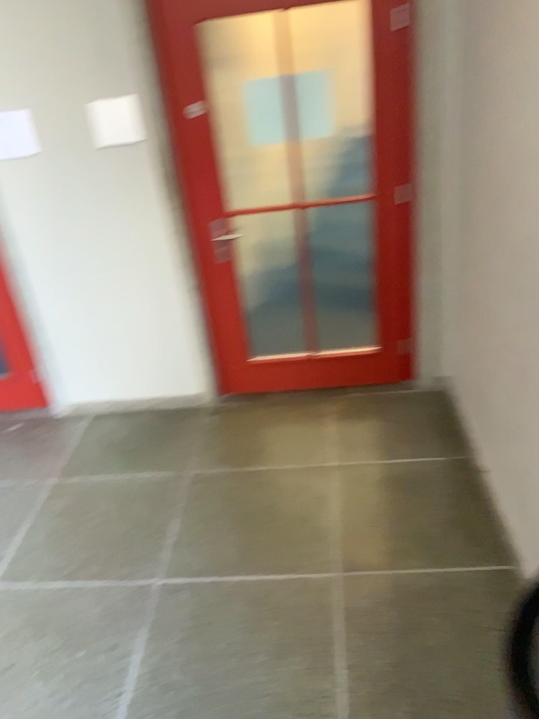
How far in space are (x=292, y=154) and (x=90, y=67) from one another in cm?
102

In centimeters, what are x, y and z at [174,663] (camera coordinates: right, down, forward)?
(-34, 107, 210)

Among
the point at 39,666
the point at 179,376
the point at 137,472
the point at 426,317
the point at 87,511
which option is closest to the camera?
the point at 39,666

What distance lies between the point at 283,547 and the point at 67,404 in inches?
71.3

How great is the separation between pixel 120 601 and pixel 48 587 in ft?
1.14

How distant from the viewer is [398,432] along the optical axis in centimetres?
311

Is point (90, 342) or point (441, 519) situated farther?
point (90, 342)

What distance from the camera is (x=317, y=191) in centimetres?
309

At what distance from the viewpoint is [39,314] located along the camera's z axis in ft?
11.2

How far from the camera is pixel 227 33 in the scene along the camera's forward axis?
108 inches

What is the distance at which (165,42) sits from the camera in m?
2.75

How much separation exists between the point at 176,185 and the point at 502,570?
2.27 meters

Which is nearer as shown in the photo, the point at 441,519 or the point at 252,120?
the point at 441,519

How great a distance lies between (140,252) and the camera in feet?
10.5

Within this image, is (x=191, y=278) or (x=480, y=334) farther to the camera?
(x=191, y=278)

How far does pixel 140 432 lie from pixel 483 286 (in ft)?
6.52

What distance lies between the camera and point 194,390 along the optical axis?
3.59 meters

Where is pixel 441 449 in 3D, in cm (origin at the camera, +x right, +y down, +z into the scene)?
(84, 45, 295)

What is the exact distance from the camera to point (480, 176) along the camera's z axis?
243cm

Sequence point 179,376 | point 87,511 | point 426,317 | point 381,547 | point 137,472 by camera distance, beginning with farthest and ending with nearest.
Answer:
point 179,376 > point 426,317 > point 137,472 > point 87,511 > point 381,547

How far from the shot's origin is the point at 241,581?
93.3 inches

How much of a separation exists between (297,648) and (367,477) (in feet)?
3.10

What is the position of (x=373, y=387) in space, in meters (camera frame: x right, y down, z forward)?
(0.60, 0.18, 3.50)
